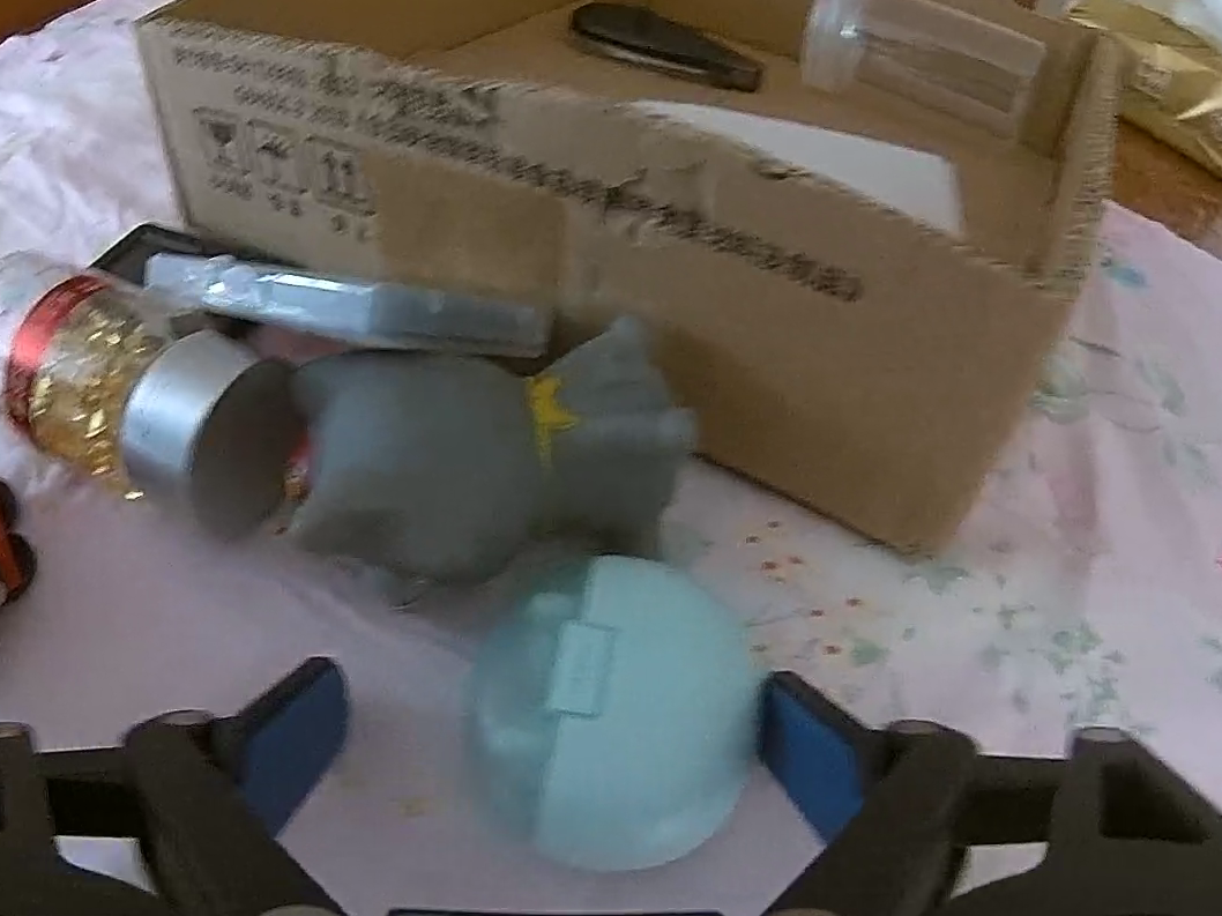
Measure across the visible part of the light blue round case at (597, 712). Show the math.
Physical size: about 4.5 cm
Opposite edges: (469, 700), (756, 728)
Size in pixels = sqrt((756 - 469)^2 + (728 - 700)^2) = 288 px
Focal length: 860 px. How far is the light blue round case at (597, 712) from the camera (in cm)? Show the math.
Distance = focal length * physical size / size in pixels = 860 * 4.5 / 288 = 13.4 cm
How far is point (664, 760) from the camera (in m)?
0.12
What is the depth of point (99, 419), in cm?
15.8
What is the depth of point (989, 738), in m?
0.15
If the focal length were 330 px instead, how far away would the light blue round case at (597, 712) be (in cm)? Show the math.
Distance = focal length * physical size / size in pixels = 330 * 4.5 / 288 = 5.2 cm
